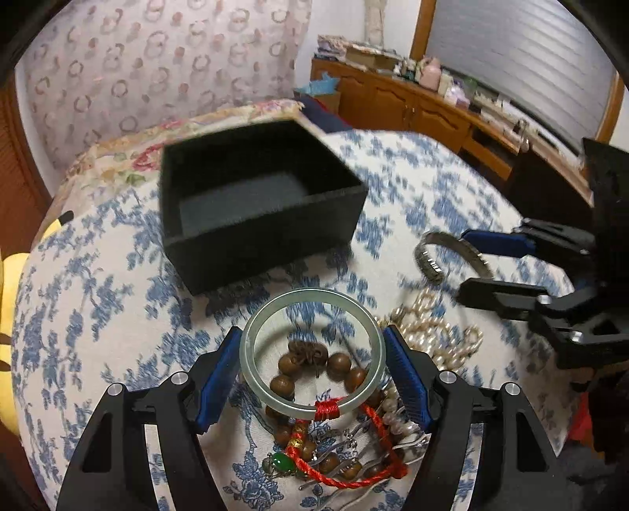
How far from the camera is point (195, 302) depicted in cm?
15.0

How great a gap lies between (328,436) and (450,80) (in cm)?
175.9

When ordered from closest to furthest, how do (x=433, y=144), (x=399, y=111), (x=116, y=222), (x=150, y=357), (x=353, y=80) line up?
(x=150, y=357) < (x=116, y=222) < (x=433, y=144) < (x=399, y=111) < (x=353, y=80)

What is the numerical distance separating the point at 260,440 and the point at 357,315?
0.092 meters

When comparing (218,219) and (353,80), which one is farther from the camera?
(353,80)

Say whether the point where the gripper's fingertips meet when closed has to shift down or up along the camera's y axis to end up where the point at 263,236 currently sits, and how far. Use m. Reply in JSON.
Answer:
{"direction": "up", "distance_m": 0.052}

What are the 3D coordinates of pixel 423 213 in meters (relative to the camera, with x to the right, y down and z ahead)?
(0.114, -0.057, 0.231)

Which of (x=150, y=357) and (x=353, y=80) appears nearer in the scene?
(x=150, y=357)

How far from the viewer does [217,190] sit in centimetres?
21.4

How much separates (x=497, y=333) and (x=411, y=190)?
0.179 meters

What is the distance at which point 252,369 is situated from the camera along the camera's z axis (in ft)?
0.346

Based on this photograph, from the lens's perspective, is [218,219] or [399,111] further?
[399,111]

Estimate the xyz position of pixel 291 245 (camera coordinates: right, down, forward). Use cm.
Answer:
(-1.5, -1.4, 15.8)

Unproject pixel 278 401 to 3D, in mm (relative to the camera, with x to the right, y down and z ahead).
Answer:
(-16, 59, 95)

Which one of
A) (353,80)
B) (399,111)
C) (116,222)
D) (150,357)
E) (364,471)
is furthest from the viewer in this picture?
(353,80)

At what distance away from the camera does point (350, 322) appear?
155mm

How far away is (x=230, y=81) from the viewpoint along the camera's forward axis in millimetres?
1412

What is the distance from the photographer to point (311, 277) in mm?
171

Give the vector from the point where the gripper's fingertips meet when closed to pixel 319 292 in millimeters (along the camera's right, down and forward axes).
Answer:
(3, -20, 9)

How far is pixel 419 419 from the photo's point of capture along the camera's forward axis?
6.4 centimetres

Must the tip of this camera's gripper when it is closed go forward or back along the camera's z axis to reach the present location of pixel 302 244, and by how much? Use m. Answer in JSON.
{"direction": "forward", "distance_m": 0.033}

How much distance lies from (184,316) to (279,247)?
0.260 ft

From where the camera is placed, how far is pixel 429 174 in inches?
11.12

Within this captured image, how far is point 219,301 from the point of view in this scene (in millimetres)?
152

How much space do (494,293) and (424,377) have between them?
6.3cm

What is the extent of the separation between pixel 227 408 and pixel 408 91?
1618 mm

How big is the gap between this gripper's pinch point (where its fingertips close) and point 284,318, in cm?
2.8
